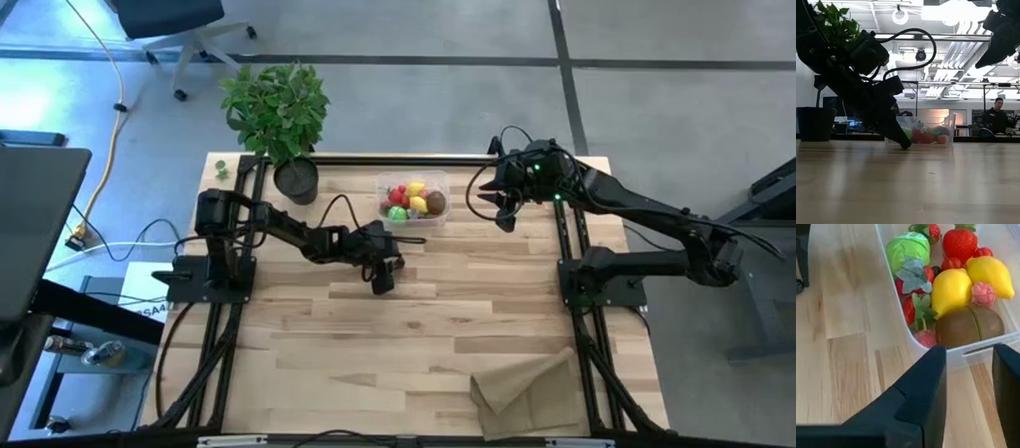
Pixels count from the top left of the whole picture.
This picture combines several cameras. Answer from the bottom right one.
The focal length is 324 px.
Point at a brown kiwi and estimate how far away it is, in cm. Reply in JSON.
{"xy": [966, 325], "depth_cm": 29.6}
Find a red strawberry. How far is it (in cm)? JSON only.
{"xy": [958, 243], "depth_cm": 35.5}
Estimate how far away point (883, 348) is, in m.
0.322
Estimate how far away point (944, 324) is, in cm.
30.2
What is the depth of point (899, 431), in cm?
4.4
